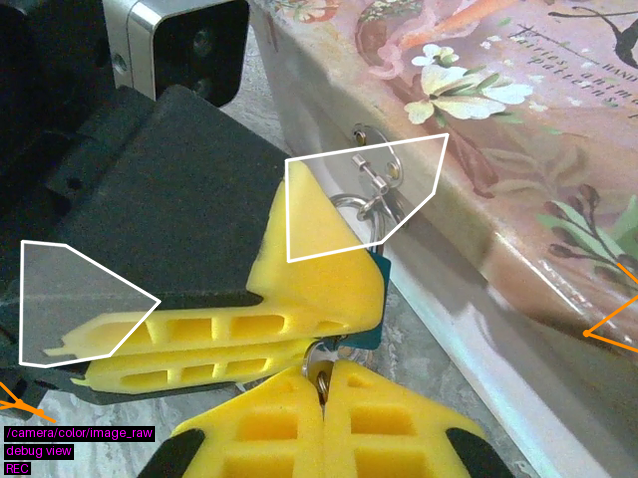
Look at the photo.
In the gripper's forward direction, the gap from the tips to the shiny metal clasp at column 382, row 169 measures 3.4 cm.
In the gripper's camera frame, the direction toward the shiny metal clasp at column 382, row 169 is up.
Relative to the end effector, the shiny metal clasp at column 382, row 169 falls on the right.
